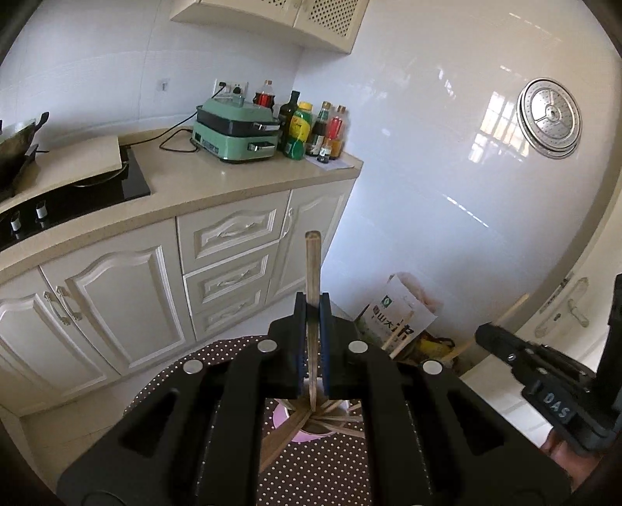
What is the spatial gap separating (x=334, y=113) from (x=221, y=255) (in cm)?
74.9

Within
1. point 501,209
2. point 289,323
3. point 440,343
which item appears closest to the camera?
point 289,323

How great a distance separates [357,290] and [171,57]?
1439mm

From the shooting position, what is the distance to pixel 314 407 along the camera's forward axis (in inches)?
9.71

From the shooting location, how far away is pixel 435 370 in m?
0.06

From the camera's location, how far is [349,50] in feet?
2.79

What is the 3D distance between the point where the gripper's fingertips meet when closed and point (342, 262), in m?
1.18

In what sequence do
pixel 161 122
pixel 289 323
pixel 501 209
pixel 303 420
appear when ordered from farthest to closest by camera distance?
pixel 161 122
pixel 501 209
pixel 303 420
pixel 289 323

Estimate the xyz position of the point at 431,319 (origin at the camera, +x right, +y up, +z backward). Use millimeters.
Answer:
(473, -311, -832)

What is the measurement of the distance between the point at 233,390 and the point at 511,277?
3.453 ft

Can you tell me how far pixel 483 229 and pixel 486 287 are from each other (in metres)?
0.25

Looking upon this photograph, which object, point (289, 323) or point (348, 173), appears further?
point (348, 173)

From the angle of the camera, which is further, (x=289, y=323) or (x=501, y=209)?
(x=501, y=209)

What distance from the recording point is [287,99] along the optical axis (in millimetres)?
1180

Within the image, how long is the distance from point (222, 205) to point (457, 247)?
87.7cm

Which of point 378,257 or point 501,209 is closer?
point 501,209

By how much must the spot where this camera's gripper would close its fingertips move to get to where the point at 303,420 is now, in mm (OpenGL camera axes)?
(-9, -170, -88)

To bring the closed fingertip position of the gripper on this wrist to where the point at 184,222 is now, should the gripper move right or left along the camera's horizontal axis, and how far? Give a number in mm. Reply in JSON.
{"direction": "left", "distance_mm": 327}

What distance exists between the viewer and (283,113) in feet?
2.90

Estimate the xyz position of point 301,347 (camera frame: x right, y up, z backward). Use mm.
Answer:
(-4, -39, -81)

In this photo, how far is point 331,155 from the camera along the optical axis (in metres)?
1.03

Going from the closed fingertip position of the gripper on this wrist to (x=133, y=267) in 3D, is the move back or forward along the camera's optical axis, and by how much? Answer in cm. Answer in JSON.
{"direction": "forward", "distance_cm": 36.3}

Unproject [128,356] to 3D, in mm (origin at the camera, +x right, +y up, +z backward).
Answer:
(-681, -429, -613)

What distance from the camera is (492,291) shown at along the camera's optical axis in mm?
779

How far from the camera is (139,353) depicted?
65.5 cm

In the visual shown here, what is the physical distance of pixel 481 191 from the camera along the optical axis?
724 millimetres

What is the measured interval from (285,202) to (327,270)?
2.203 ft
